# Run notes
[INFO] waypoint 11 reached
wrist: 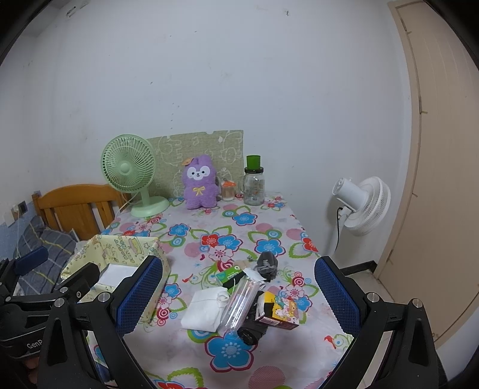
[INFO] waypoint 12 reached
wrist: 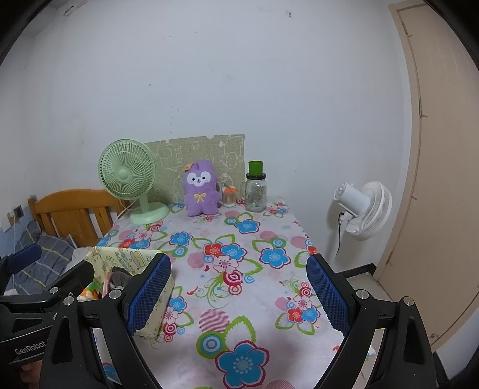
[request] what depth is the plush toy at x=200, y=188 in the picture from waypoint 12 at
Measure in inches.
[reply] 26.7
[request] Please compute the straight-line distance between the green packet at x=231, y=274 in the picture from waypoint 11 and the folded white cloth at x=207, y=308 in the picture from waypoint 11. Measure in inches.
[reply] 3.6
